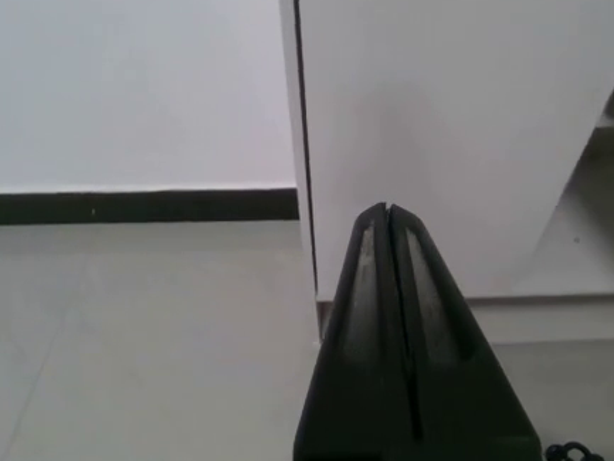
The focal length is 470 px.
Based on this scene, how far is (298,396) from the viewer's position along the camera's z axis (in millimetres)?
666

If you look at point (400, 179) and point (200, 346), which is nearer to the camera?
point (400, 179)

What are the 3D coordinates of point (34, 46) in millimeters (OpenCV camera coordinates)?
(-370, -252, 664)

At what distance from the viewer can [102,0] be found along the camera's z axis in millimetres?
617

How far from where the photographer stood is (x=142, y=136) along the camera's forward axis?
75.7cm

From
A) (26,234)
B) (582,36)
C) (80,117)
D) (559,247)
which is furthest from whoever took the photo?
(26,234)

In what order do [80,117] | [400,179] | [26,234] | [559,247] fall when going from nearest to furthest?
1. [400,179]
2. [559,247]
3. [80,117]
4. [26,234]

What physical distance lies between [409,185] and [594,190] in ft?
1.371

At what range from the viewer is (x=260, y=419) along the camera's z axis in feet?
2.128

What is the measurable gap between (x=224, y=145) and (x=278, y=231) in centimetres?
18.6

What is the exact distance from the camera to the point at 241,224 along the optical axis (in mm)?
868

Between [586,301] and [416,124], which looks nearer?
[416,124]

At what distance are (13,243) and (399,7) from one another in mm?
824

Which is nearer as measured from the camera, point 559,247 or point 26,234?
point 559,247

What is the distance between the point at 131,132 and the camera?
754 mm

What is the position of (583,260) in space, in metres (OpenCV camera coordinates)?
(0.385, 0.041, 0.607)

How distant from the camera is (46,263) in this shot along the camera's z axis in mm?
840

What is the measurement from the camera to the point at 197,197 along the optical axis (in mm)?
832

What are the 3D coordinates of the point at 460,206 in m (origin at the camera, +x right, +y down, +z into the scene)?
(0.159, -0.025, 0.467)

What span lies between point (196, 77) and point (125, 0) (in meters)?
0.124

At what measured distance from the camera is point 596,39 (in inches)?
13.18

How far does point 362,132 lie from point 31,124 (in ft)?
1.935

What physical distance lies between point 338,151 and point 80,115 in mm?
500
